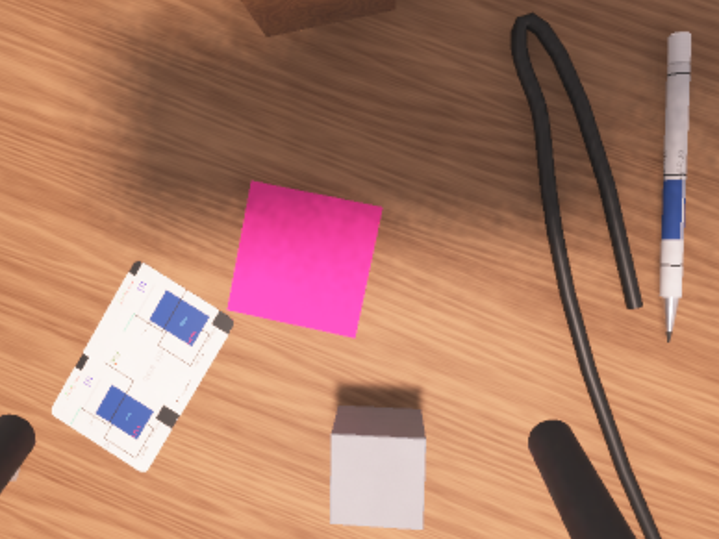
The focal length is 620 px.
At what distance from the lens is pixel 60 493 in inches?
11.48

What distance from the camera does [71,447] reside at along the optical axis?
0.289 metres

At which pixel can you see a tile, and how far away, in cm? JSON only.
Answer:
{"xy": [304, 258], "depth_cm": 27.1}

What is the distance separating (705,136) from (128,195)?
247 mm

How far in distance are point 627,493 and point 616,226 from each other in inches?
4.49

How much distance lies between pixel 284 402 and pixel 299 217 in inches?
3.32

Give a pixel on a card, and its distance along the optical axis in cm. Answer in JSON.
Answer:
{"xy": [141, 365], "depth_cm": 28.3}

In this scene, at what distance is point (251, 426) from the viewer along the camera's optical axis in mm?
284

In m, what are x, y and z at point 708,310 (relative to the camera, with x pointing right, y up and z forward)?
(0.145, -0.017, 0.271)

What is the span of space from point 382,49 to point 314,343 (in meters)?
0.131

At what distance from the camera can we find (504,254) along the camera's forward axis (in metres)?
0.272

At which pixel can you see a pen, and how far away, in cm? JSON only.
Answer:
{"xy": [675, 175], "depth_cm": 25.8}

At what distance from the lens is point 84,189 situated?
0.910ft

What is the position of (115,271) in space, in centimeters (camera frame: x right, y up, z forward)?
(-11.2, -0.1, 28.0)

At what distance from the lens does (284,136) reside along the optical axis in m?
0.271

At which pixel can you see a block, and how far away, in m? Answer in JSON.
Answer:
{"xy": [377, 467], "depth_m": 0.245}

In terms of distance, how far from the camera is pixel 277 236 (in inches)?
10.67

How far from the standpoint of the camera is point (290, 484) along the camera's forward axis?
0.286 m
